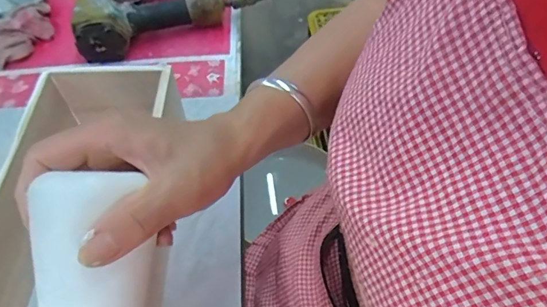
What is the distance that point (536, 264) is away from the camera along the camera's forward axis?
13.9 centimetres

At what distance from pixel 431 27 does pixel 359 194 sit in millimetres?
87

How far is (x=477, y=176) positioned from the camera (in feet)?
0.573

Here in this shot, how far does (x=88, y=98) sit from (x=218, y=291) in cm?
23.4

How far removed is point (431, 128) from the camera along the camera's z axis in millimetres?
194

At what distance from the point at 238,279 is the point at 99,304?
0.178 m

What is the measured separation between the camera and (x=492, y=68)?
6.90 inches

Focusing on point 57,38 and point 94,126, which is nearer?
point 94,126

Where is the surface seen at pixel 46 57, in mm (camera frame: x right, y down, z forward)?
(-302, -127, 579)

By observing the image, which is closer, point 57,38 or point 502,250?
point 502,250

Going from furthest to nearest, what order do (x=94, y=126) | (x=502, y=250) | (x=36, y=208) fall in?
(x=94, y=126), (x=36, y=208), (x=502, y=250)

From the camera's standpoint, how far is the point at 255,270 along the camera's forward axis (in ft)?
1.491

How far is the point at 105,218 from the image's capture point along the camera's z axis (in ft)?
0.682

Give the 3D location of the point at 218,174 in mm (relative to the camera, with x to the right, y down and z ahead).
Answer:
(-31, 12, 243)

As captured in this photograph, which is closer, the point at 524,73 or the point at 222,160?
the point at 524,73

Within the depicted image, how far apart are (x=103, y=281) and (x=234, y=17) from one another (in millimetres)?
473

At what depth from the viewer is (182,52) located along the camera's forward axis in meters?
0.573

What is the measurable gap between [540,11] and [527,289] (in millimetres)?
100

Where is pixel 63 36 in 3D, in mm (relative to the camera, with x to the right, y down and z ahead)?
(-291, -162, 605)

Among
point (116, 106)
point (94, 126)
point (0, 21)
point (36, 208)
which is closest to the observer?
point (36, 208)

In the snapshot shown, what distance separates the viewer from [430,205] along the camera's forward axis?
0.184 metres

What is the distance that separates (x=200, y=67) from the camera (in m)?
0.555

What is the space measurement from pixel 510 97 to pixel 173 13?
506 mm
